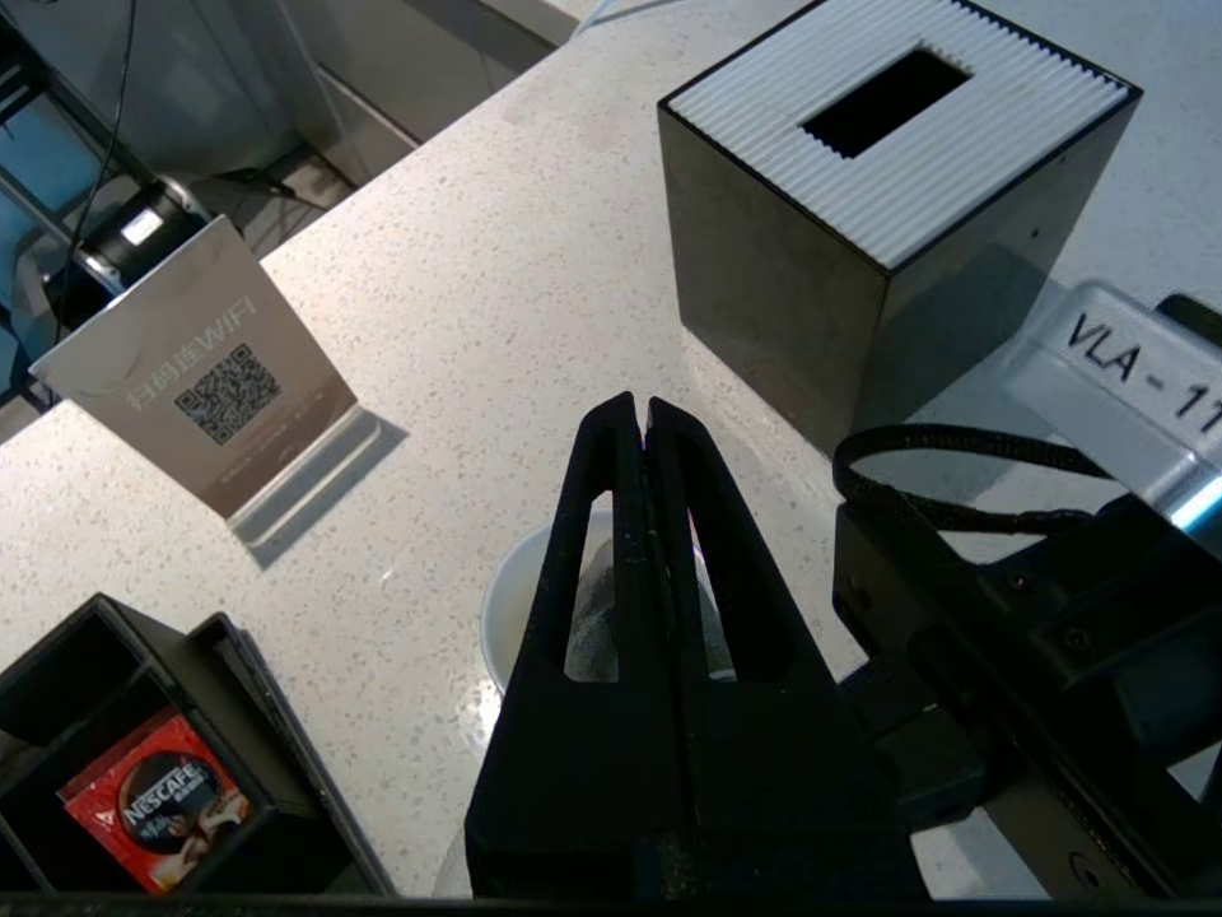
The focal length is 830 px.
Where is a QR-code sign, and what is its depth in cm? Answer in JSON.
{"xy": [220, 403], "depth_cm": 40.7}
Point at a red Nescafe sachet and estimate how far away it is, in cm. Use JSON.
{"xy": [158, 804], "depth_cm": 34.9}
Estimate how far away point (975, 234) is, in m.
0.31
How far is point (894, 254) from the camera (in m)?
0.29
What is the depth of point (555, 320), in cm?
49.6
